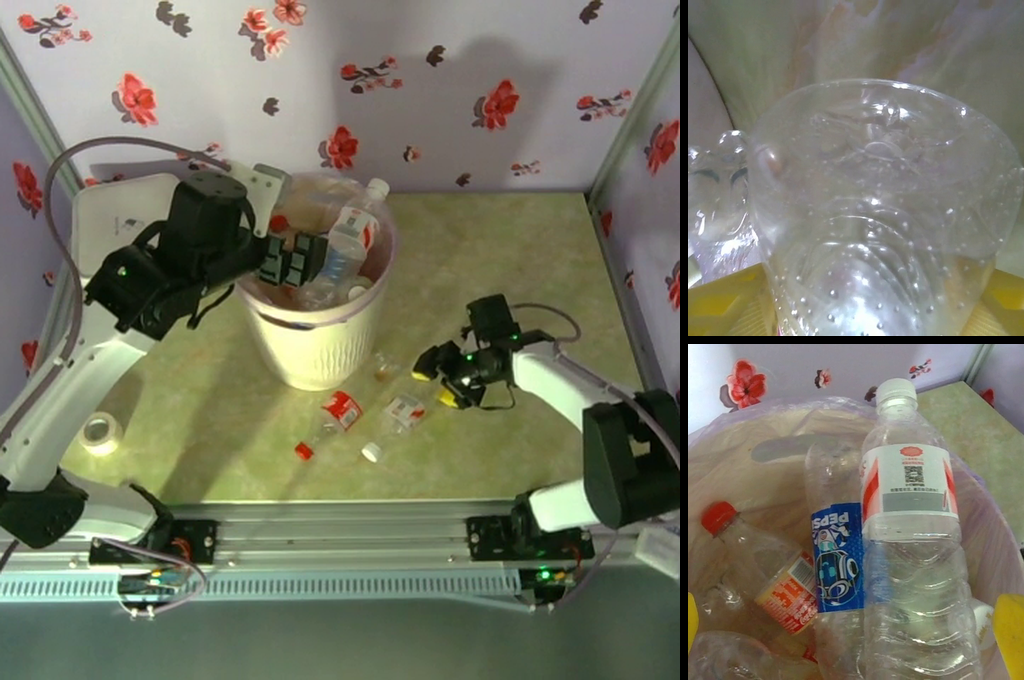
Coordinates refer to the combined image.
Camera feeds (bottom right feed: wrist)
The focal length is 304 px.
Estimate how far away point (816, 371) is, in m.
0.593
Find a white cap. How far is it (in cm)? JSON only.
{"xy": [896, 390], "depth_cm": 23.2}
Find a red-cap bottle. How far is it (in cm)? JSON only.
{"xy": [767, 572], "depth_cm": 25.7}
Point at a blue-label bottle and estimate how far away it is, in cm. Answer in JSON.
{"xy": [836, 557], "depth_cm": 22.2}
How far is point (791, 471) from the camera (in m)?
0.292
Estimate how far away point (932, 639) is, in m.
0.165
